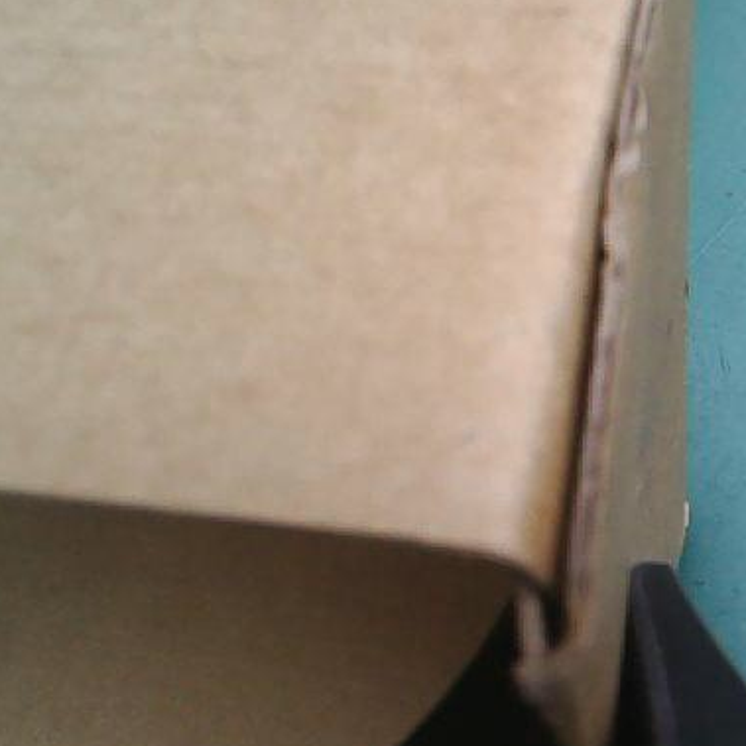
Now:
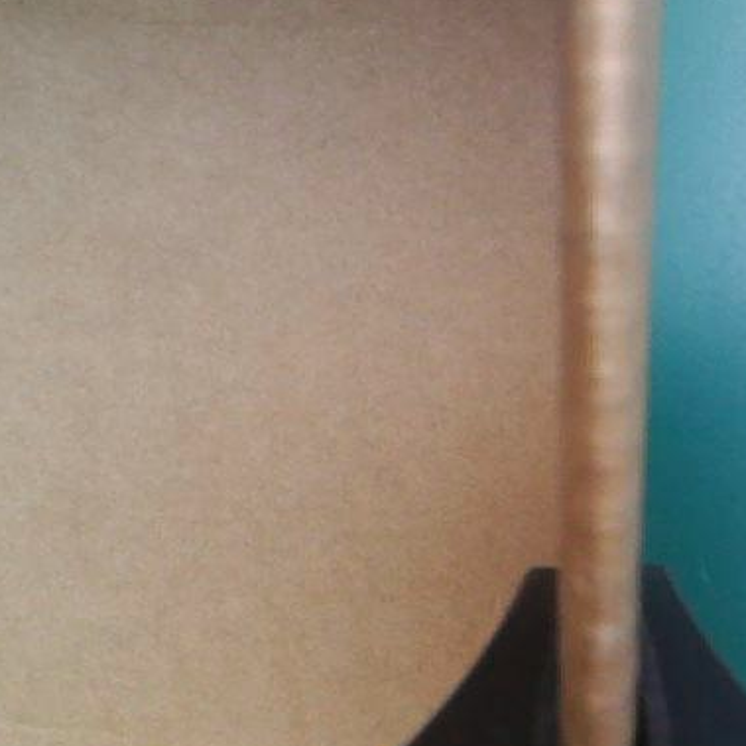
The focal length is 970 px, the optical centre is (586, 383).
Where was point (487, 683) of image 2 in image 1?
on the gripper
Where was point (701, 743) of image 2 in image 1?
on the gripper
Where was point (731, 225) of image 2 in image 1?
out of view
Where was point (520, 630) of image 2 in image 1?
on the gripper
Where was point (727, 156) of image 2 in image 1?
out of view
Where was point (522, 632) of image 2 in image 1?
on the gripper
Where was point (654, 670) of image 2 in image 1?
on the gripper
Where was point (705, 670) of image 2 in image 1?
on the gripper
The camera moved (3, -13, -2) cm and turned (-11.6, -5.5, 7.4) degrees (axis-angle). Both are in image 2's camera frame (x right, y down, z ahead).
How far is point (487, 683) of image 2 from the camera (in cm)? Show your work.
Same point in image 1: it moves with the camera, so can't triangulate
Depth by eye ≈ 9.0 cm
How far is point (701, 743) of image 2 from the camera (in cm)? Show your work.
Same point in image 1: it moves with the camera, so can't triangulate
Depth by eye ≈ 8.0 cm
